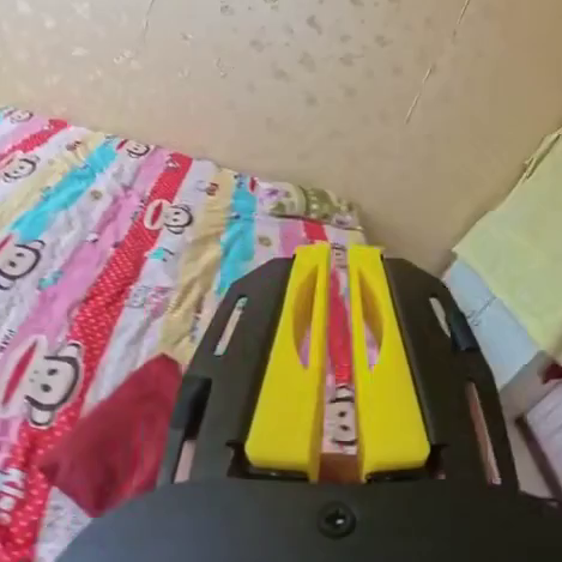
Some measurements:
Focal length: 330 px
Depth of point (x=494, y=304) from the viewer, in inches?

59.3 in.

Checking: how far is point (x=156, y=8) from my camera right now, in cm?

107.2 cm.

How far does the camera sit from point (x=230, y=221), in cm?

120.5 cm.

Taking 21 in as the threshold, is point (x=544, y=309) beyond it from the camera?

Yep.

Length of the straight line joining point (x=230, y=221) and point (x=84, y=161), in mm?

641 mm.

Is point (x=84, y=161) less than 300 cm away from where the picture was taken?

Yep.

